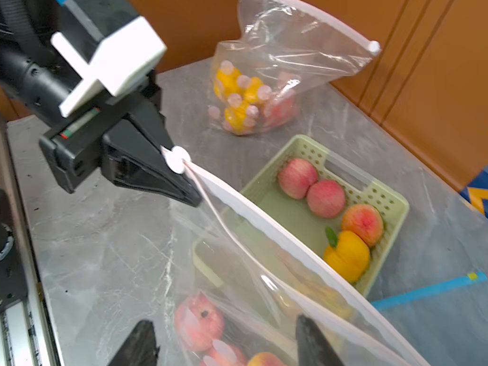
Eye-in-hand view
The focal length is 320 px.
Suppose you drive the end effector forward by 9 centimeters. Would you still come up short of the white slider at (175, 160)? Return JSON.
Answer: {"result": true}
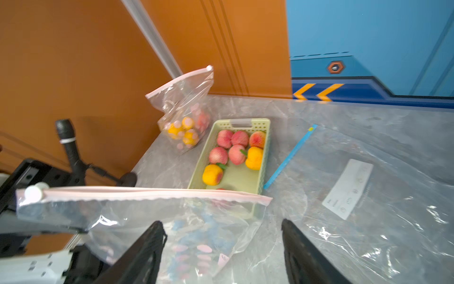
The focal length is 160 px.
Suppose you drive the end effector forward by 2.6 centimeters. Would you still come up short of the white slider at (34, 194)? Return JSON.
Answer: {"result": true}
